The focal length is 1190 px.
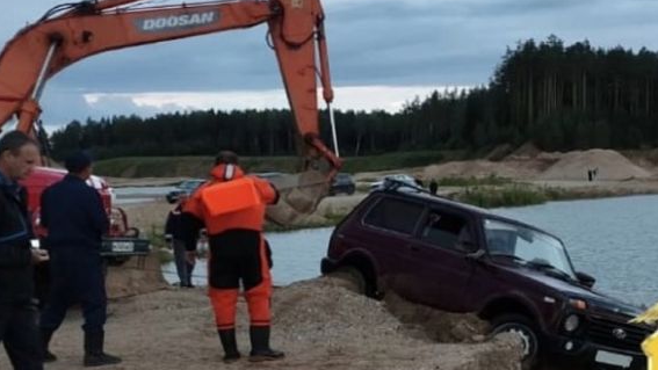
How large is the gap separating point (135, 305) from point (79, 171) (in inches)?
189

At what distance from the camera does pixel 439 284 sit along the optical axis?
13.4 meters

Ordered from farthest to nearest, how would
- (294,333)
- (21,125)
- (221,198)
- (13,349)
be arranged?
(21,125)
(294,333)
(221,198)
(13,349)

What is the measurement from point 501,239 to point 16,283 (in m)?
7.28

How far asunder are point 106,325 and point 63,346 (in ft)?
5.43

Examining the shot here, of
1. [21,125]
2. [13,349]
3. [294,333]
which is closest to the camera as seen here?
[13,349]

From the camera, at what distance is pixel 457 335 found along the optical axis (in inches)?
484

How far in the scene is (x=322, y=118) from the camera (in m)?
19.2

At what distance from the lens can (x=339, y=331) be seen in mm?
12390

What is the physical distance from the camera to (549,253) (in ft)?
44.7

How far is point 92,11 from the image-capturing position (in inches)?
689

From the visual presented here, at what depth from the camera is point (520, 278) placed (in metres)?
12.3

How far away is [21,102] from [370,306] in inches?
246

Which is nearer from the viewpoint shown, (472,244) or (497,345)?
(497,345)

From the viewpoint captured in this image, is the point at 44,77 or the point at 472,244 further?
the point at 44,77

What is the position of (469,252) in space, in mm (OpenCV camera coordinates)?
(1531, 735, 13125)

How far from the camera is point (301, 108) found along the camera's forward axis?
18.3 meters

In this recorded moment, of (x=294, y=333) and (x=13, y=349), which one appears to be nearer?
(x=13, y=349)

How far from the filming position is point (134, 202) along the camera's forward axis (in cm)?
5925

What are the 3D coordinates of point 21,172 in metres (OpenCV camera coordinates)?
(-1.90, -0.08, 7.27)

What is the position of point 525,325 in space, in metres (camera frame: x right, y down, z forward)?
(1.97, 1.41, 12.11)

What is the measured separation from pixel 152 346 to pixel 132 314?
274 centimetres

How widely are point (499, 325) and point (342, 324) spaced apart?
1.64m
